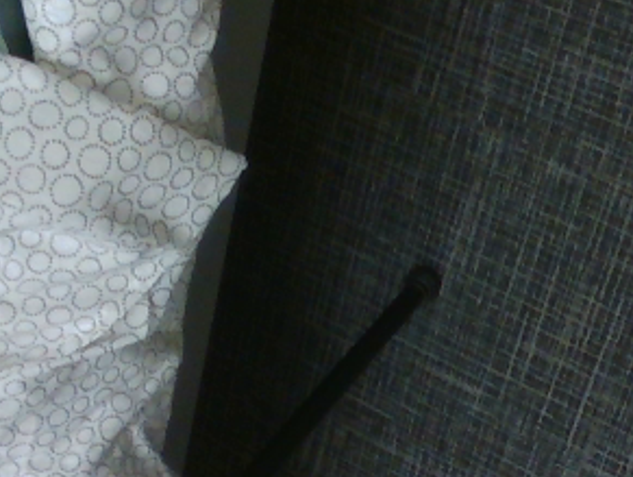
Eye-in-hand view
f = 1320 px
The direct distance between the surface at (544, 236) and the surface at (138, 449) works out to 0.392 meters.
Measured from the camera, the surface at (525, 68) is 1.046 meters away.
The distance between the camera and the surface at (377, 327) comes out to 1.076 meters.
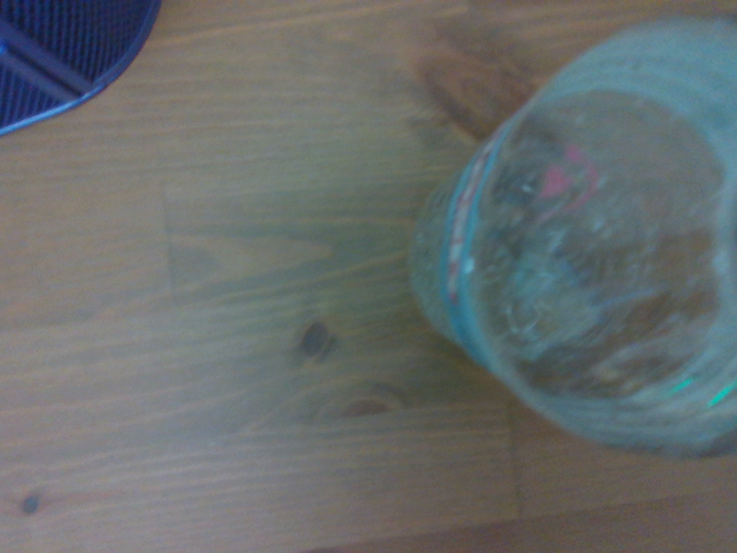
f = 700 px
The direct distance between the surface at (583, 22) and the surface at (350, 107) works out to 0.090 meters.
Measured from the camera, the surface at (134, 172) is 0.249 meters away.
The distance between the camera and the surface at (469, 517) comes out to 0.256 meters.
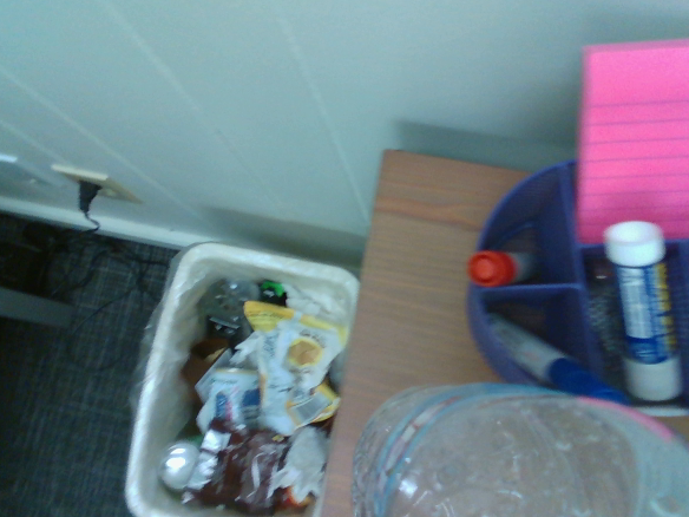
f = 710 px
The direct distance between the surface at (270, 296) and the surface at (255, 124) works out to 0.312 meters.
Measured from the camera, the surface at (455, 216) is 0.457 meters away.
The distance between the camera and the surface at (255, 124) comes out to 0.532 meters.
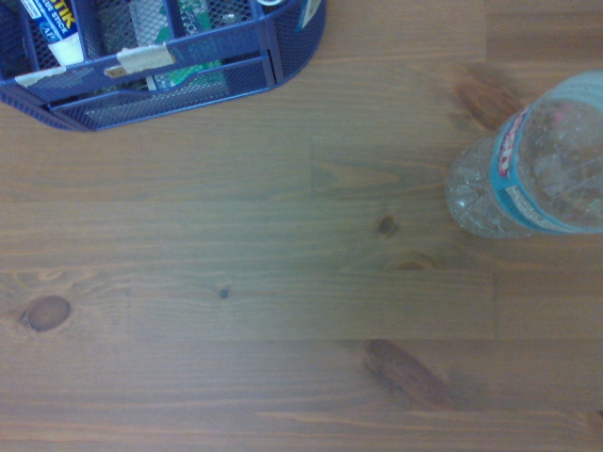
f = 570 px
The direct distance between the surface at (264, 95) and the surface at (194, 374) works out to 0.185 meters.
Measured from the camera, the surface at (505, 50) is 0.376 meters away.
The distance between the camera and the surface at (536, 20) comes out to 0.378 meters.
